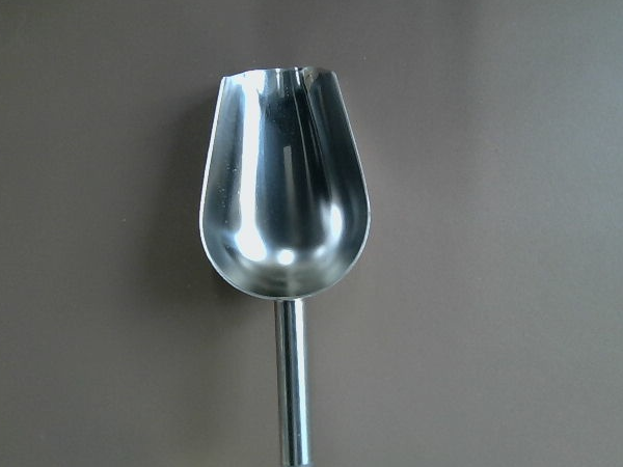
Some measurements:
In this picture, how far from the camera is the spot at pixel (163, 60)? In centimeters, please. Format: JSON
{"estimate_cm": 31.0}

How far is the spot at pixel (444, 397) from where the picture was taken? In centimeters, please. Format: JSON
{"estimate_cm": 31.0}

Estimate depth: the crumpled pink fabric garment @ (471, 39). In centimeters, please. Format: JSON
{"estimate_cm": null}

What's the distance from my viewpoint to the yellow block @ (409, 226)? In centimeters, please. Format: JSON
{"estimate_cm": null}

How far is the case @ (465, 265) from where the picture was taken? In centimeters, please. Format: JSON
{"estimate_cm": null}

